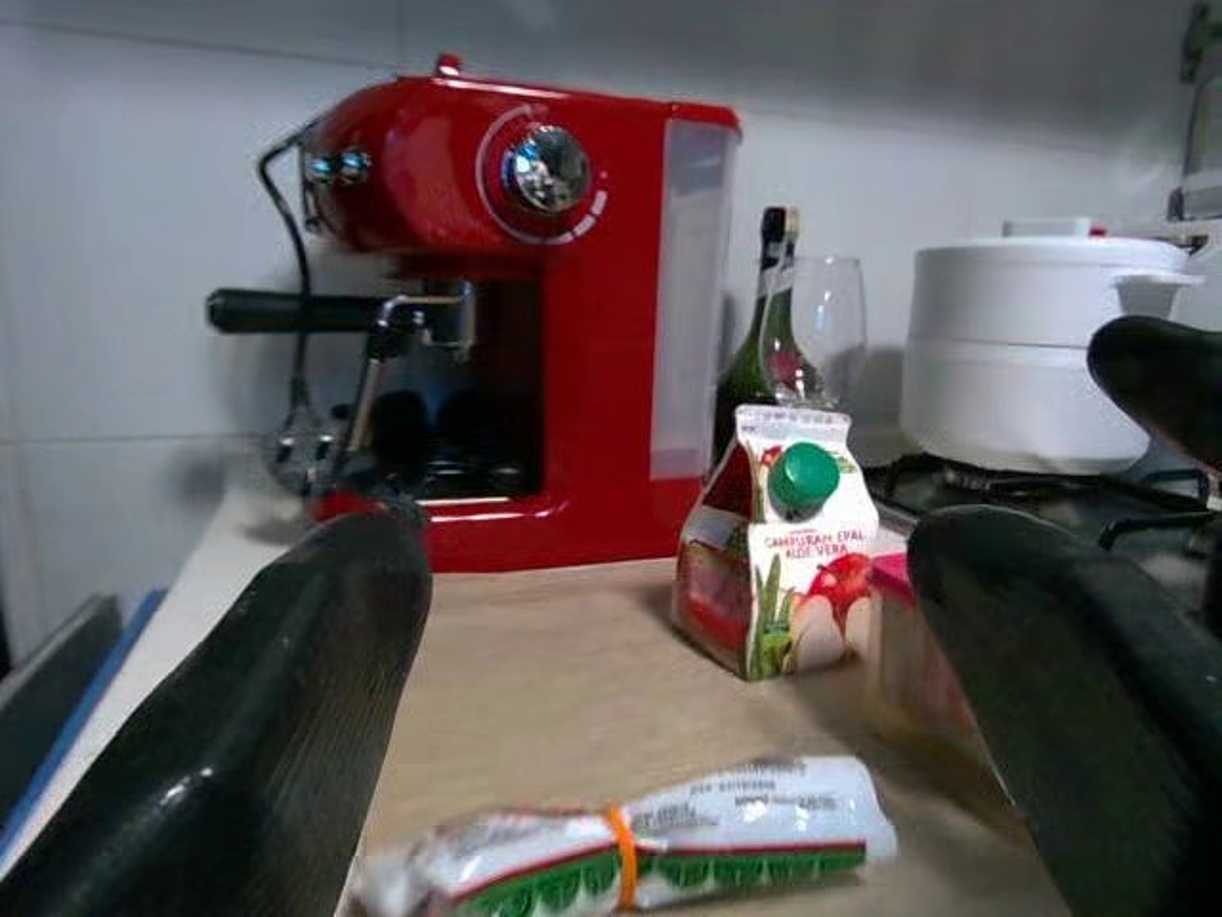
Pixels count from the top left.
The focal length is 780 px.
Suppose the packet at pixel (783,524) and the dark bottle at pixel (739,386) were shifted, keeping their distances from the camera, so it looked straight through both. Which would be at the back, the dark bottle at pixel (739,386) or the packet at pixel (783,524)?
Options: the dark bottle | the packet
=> the dark bottle
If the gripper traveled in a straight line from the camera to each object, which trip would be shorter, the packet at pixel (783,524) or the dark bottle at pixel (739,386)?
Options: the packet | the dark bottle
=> the packet
